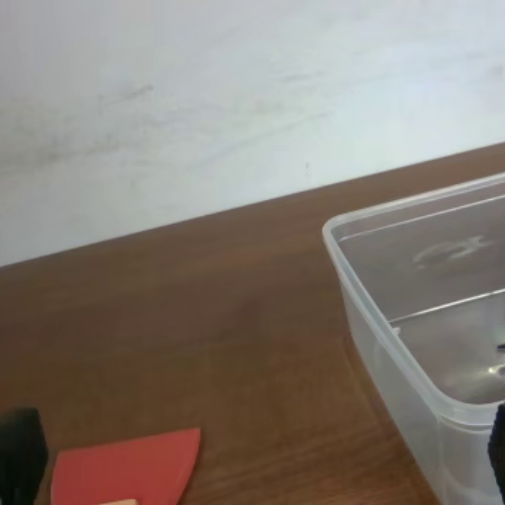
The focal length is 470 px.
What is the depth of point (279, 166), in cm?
61.4
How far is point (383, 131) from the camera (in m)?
0.618
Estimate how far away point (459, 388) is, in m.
0.308
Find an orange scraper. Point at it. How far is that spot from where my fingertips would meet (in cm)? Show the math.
Where the fingertips would meet: at (267, 429), depth ≈ 9.5 cm
Orange scraper: at (135, 470), depth ≈ 29.0 cm
Ahead = object depth - fingertip depth = 29.0 - 9.5 = 19.5 cm
Right of the fingertips ≈ -8.3 cm
Down from the fingertips ≈ 9.5 cm
Straight-line distance = √(ahead² + right² + down²) = √(19.5² + (-8.3)² + 9.5²) = 23.2 cm
